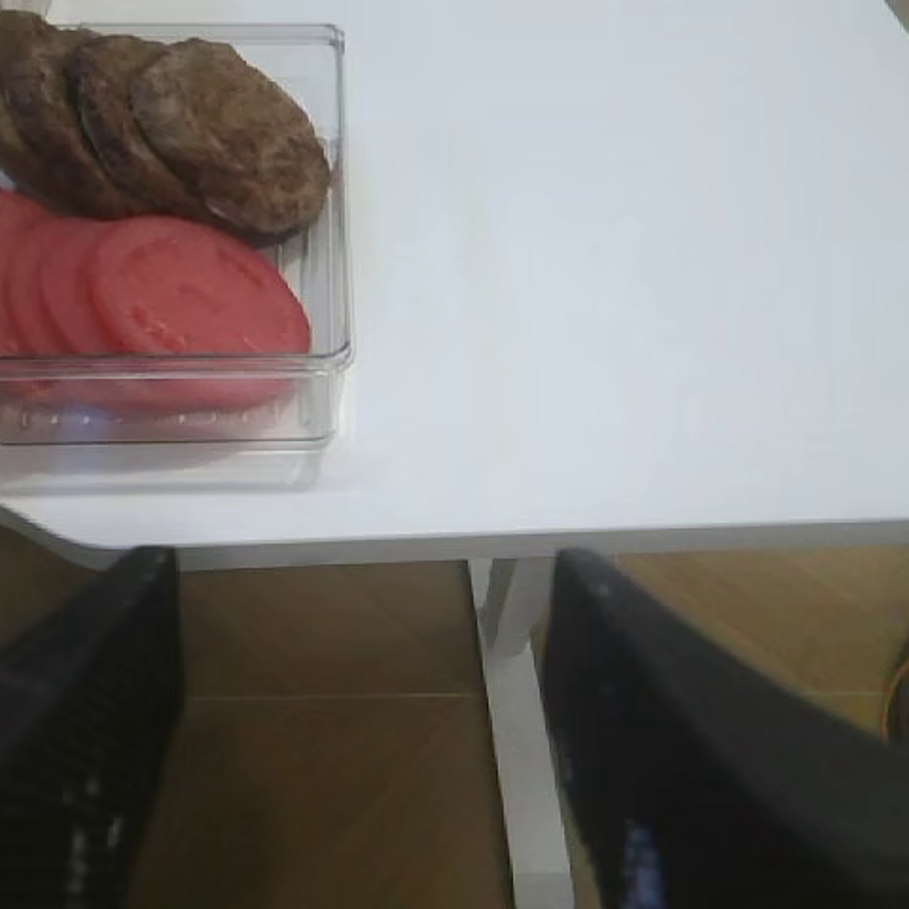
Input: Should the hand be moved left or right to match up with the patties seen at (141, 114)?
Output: Hmm, left.
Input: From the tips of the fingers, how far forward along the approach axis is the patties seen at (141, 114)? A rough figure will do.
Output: 0.24 m more.
